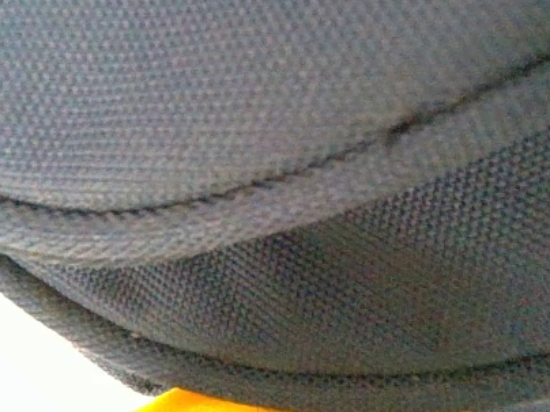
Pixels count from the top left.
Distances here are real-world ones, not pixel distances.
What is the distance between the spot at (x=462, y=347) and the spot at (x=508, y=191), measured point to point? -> Roughly 0.9 inches.
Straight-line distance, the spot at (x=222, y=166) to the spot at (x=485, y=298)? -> About 1.4 inches apart.
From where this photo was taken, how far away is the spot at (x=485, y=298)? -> Its depth is about 2.4 inches.
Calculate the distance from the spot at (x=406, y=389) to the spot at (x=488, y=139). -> That's roughly 1.2 inches.
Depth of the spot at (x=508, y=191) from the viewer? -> The camera is 2.2 inches from the spot at (x=508, y=191).
